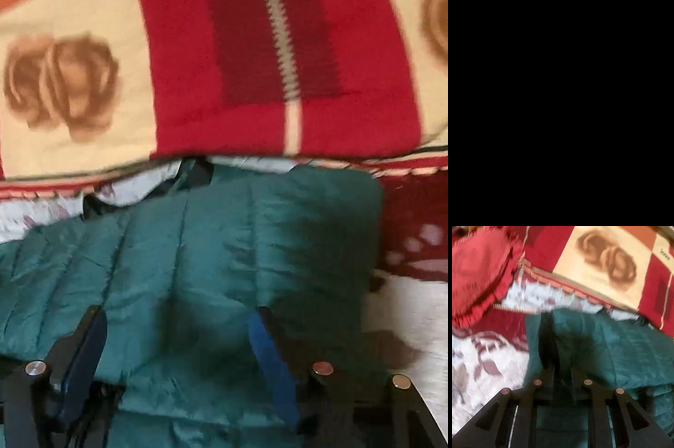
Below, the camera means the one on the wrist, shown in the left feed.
- Is it more than 100 mm from the camera to the spot at pixel (x=134, y=112)?
- Yes.
- Is it more than 260 mm from the camera to the quilted teal-green padded jacket at (x=170, y=253)?
- No.
- Is it more than 400 mm from the camera to the spot at pixel (x=115, y=88)?
- No.
